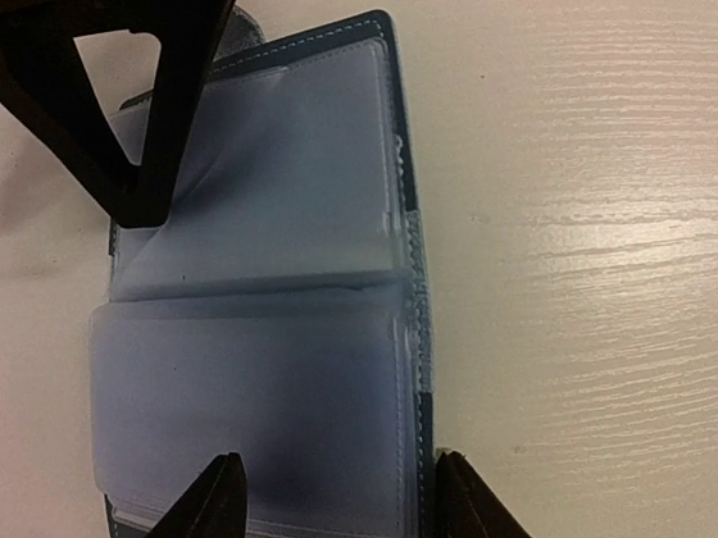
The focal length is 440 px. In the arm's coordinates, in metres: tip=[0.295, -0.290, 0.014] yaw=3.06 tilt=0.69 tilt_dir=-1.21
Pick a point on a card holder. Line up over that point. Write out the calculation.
Card holder: at (260, 333)
Where the gripper would land: (336, 478)
Offset right in the picture ≈ -0.019 m
Offset up in the picture ≈ 0.035 m
Picture right, in the arm's axes = (cos(yaw), sin(yaw)) = (cos(3.06), sin(3.06)) = (-0.997, 0.082)
Picture up, in the arm's axes = (-sin(yaw), cos(yaw)) = (-0.082, -0.997)
Move = offset right × picture right + offset up × picture up = -0.019 × (-0.997, 0.082) + 0.035 × (-0.082, -0.997) = (0.016, -0.036) m
Goal = tip + move = (0.295, -0.290) + (0.016, -0.036) = (0.311, -0.326) m
Length of the move = √(0.016² + (-0.036)²) = 0.039 m
Lined up before moving (within 0.02 m)? 0.039 ≥ 0.02, so no
